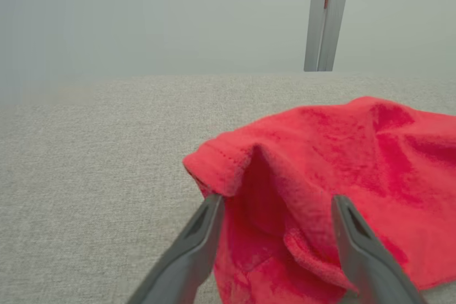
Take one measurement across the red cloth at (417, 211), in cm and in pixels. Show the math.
True span ≈ 12.3 cm
Edge pixels: (362, 98), (451, 280)
Apparent span = √((451 - 362)² + (280 - 98)²) = 203 px
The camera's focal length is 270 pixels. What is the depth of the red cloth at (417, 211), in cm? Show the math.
Distance = focal length × true span / apparent span = 270 × 12.3 / 203 = 16.4 cm
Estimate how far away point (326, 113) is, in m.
0.163
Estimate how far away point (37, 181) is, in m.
0.204
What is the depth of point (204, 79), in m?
0.346
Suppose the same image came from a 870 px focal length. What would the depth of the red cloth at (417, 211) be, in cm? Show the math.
Distance = focal length × true span / apparent span = 870 × 12.3 / 203 = 52.7 cm
